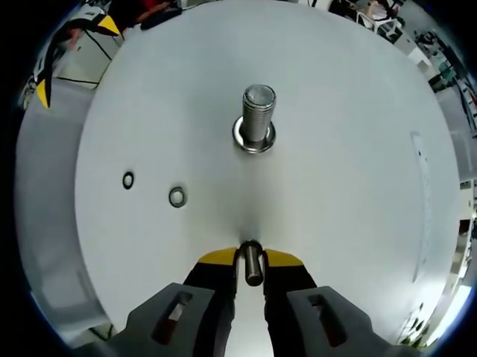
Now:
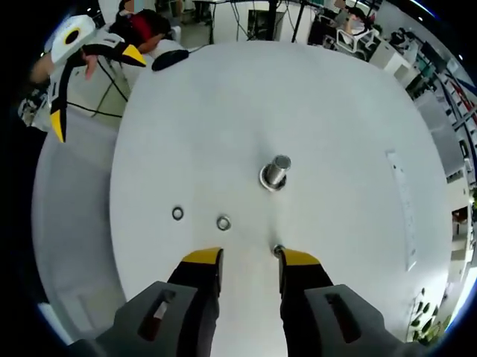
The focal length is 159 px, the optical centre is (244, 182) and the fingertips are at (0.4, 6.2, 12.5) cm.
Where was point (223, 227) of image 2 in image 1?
[176, 202]
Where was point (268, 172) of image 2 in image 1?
[245, 123]
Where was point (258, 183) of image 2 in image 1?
[234, 142]
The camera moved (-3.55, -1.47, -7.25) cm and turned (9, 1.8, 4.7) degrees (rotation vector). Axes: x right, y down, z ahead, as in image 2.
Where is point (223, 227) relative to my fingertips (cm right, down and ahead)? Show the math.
Match in image 1: (176, 202)
Lens distortion: small
Without the rotation = (176, 202) rotated by (-9, -1.8, -4.7) degrees = (170, 235)
Disparity in x = 170 - 223 = -53 px
Pixels from centre = 170 - 244 = -74 px
Depth = (focal length × move right - pixels from centre × move ahead) / disparity = (159 × (-3.55) - (-74) × (-7.25)) / (-53) = (-564.45 - 536.5) / (-53) = -1100.95 / (-53) = 20.8 cm
Right of the camera ≈ -2.8 cm
Down from the camera ≈ 6.2 cm
From the fingertips = (right, down, depth) - fingertips = (-2.8, 6.2, 20.8) - (0.4, 6.2, 12.5) = (-3.2, 0.0, 8.3) cm
Is that point where the fingertips would close? no
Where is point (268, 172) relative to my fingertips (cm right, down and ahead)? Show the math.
Match in image 1: (245, 123)
Lens distortion: small
Without the rotation = (245, 123) rotated by (-9, -1.8, -4.7) degrees = (236, 150)
Disparity in x = 236 - 268 = -32 px
Pixels from centre = 236 - 244 = -8 px
Depth = (focal length × move right - pixels from centre × move ahead) / disparity = (159 × (-3.55) - (-8) × (-7.25)) / (-32) = (-564.45 - 58) / (-32) = -622.45 / (-32) = 19.5 cm
Right of the camera = (x - centre x) × depth / focal length = (268 - 244) × 19.5 / 159 = 2.9 cm
Down from the camera = (y - centre y) × depth / focal length = (172 - 182) × 19.5 / 159 = -1.2 cm
From the fingertips = (right, down, depth) - fingertips = (2.9, -1.2, 19.5) - (0.4, 6.2, 12.5) = (2.5, -7.4, 7.0) cm
Is that point where the fingertips would close? no
